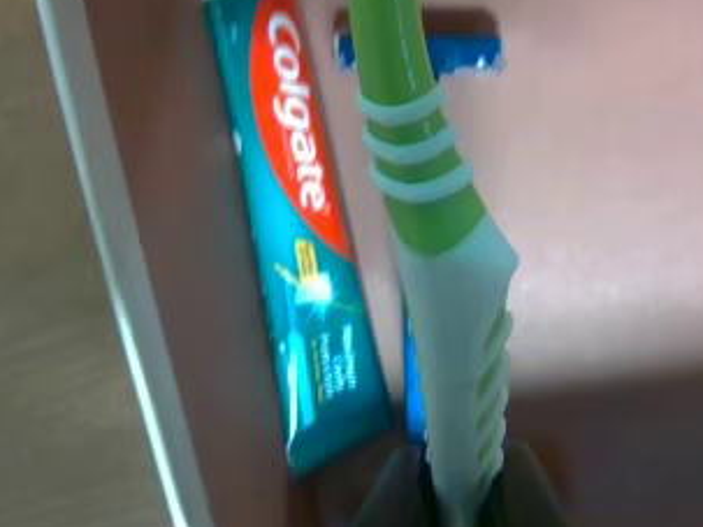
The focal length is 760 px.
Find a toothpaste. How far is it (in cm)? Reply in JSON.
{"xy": [335, 402], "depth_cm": 20.5}
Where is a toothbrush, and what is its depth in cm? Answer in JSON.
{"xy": [453, 251], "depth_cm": 7.7}
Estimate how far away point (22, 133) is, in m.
0.197
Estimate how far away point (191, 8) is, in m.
0.159
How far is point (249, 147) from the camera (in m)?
0.178
